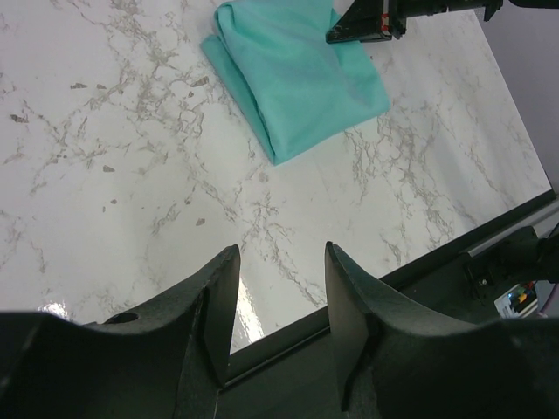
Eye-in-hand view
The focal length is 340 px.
[request] how far sideways is the teal fabric at (301, 89) from the tool tip
(Unit: millimeters) Format: JSON Positive means right.
[reply] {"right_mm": 24}
[request] How far does the hand have to reach forward to get level with the teal fabric at (301, 89) (millimeters)? Format: JSON
[reply] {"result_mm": 302}
